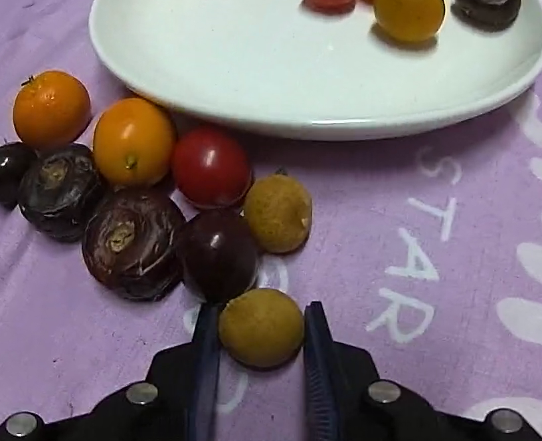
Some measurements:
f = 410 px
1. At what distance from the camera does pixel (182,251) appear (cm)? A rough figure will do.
Maybe 12 cm.
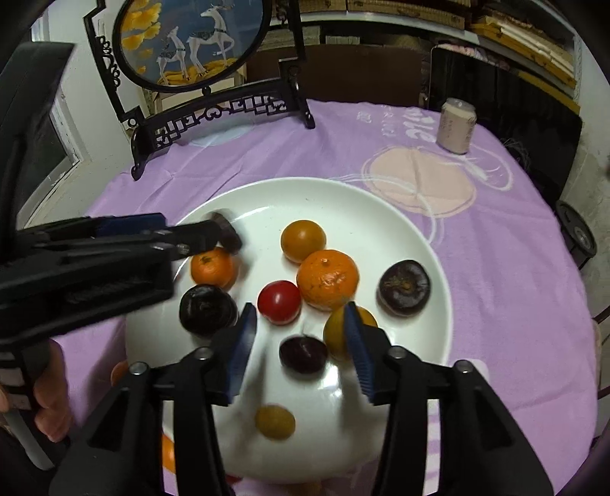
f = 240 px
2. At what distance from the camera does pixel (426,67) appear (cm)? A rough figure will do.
Maybe 67 cm.
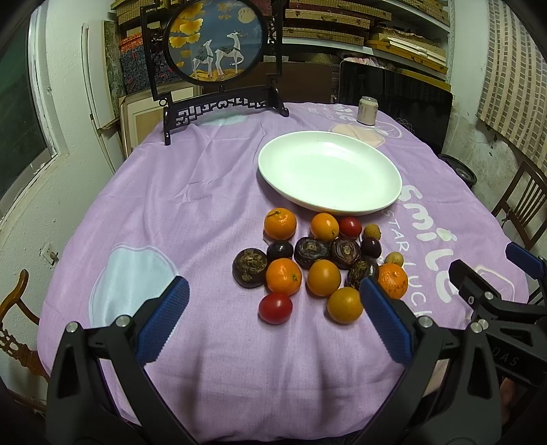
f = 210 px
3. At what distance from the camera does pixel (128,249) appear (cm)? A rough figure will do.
Maybe 24 cm.
